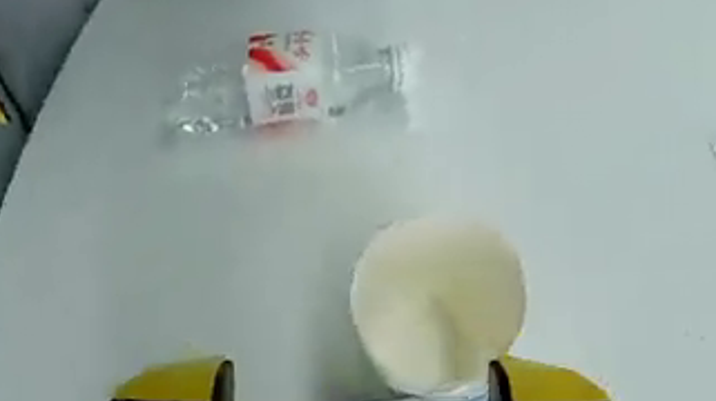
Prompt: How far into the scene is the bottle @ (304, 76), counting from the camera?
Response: 0.287 m

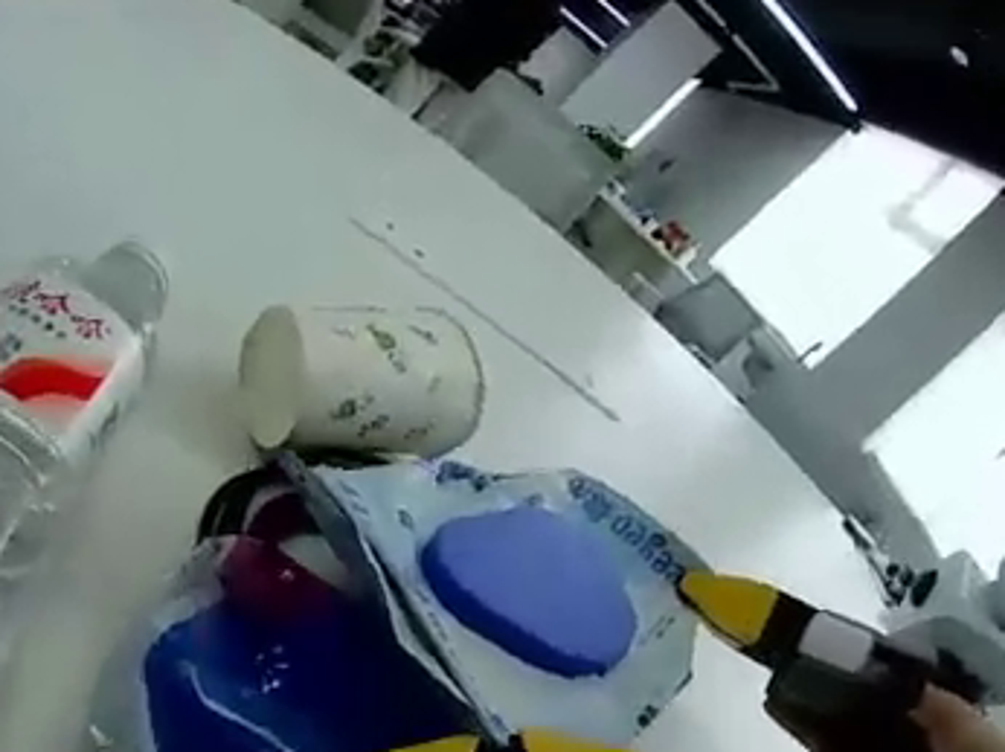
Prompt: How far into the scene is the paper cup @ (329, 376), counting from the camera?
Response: 0.206 m

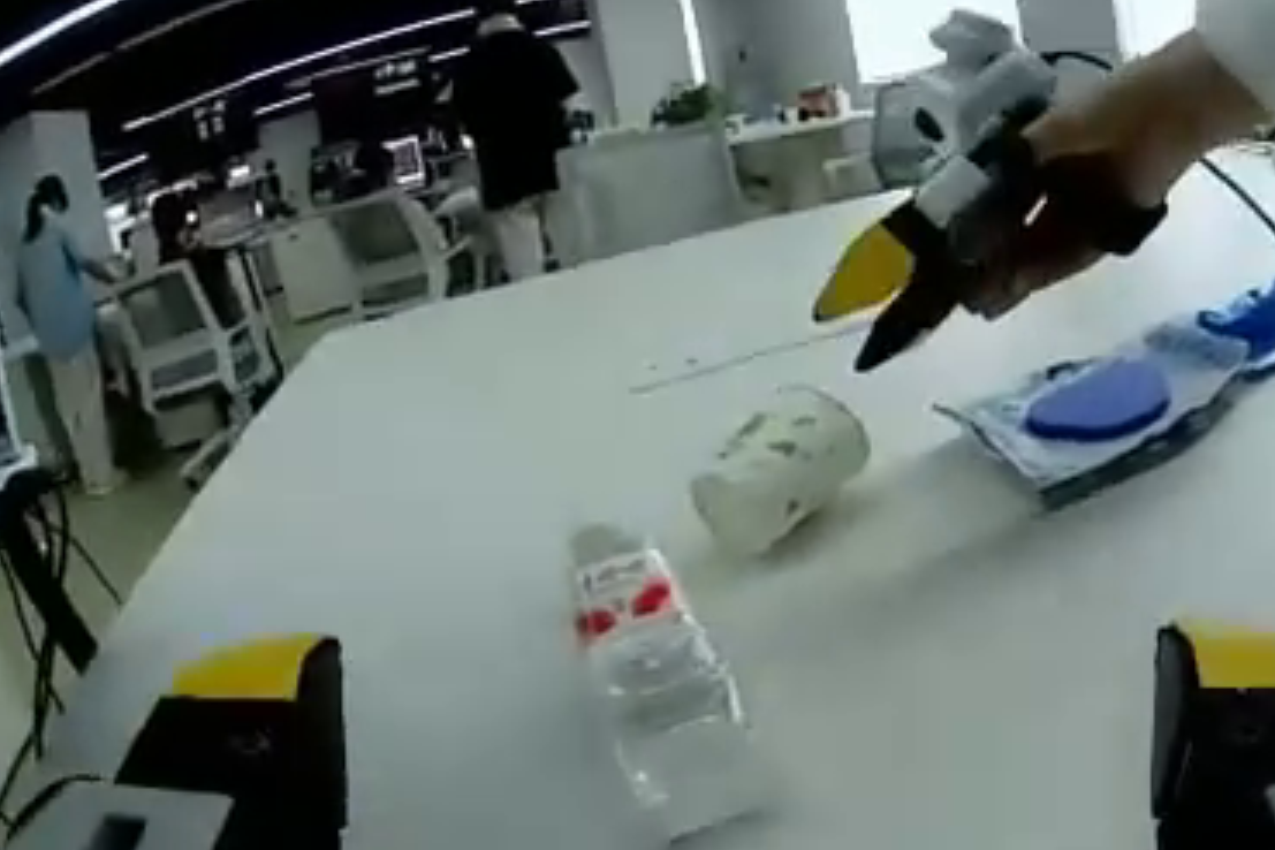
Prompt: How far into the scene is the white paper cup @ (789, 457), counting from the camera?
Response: 0.369 m

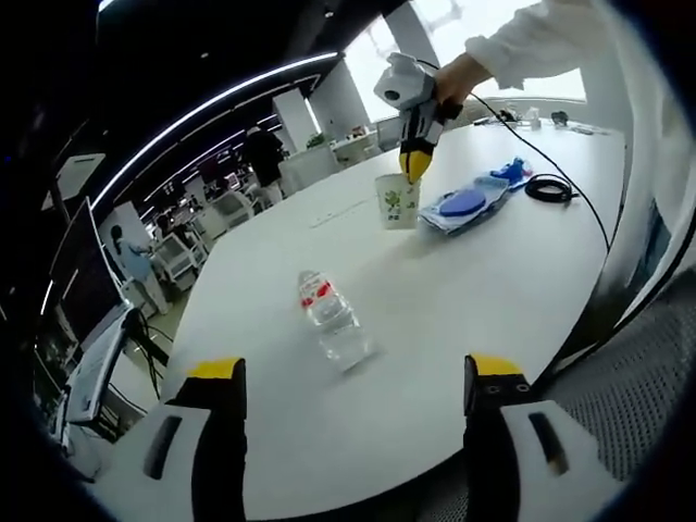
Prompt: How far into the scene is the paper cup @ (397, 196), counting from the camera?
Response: 0.321 m

